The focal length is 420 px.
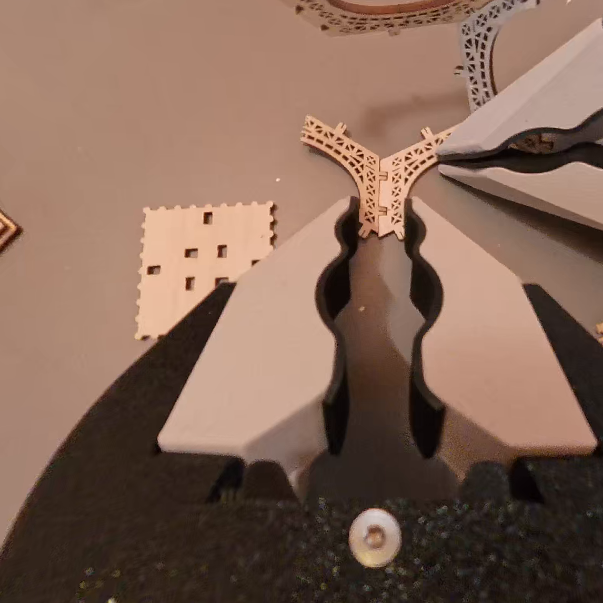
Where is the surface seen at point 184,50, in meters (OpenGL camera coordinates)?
(-0.045, 0.103, -0.171)

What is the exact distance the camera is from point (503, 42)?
147 millimetres

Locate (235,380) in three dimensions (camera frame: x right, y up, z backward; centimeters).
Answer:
(-1.0, -1.3, -8.0)

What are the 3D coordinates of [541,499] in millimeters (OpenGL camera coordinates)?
(33, -26, -57)

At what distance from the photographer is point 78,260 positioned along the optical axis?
6.60 inches

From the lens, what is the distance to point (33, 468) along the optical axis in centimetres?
16.2

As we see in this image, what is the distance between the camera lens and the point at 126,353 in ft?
0.53

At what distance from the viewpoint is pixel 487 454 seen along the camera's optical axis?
0.210 feet

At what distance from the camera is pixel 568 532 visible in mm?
50

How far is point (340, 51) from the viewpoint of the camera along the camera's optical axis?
0.16 meters

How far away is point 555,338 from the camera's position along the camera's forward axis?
76 mm

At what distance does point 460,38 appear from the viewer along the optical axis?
4.78 inches
